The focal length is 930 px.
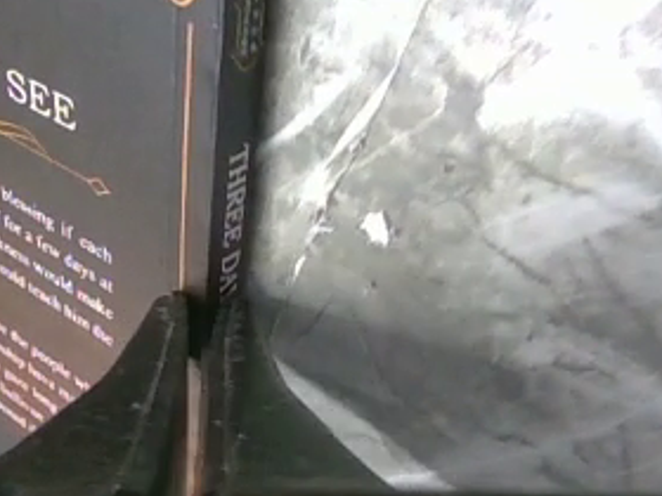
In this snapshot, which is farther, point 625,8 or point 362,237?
point 362,237

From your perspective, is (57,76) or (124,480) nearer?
(124,480)

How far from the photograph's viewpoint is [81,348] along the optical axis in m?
0.170

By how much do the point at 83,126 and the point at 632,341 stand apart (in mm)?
83

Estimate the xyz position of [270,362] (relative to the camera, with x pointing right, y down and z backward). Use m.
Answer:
(-0.007, 0.014, -0.113)

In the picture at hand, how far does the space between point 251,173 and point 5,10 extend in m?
0.045

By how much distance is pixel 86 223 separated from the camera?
151 millimetres

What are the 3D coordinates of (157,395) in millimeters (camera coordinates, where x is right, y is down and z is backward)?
(-19, 16, -101)

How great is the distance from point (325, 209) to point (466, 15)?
0.037 m

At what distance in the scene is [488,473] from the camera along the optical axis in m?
0.136

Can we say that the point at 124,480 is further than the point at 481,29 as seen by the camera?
No

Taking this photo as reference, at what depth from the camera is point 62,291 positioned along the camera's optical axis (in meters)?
0.165

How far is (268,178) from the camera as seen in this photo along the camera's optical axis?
136 mm

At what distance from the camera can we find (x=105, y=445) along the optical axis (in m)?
0.086

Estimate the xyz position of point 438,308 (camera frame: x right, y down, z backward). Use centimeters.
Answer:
(1.4, 0.8, -12.7)

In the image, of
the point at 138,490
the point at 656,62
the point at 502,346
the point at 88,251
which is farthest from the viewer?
the point at 88,251

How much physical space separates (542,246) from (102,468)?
59mm

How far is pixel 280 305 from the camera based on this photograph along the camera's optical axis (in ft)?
0.480

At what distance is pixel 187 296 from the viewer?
144 millimetres

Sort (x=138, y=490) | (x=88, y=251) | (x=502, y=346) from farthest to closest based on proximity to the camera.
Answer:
1. (x=88, y=251)
2. (x=502, y=346)
3. (x=138, y=490)

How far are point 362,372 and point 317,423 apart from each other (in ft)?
0.159

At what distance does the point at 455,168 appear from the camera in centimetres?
11.6
